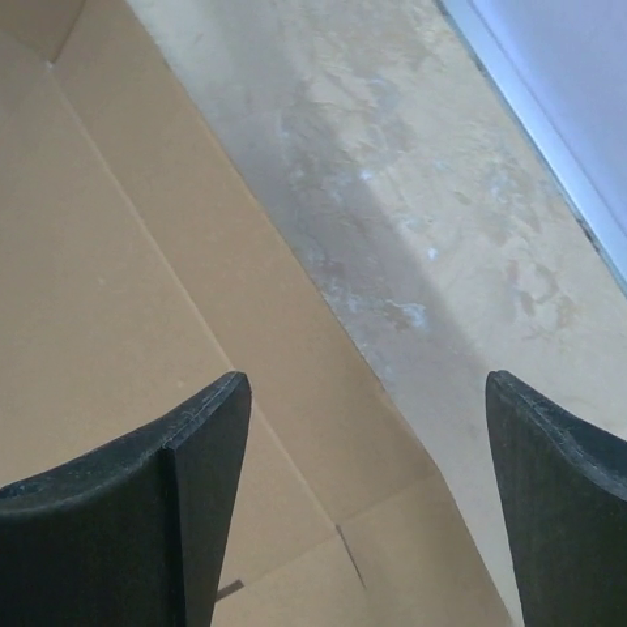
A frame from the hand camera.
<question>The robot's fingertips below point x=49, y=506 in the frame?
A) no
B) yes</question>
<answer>A) no</answer>
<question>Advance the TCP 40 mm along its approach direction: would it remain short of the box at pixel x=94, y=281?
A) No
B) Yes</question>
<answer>B) Yes</answer>
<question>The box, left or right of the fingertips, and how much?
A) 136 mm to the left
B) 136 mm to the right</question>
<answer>A) 136 mm to the left</answer>
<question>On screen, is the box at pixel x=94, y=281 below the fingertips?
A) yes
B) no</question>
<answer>B) no</answer>
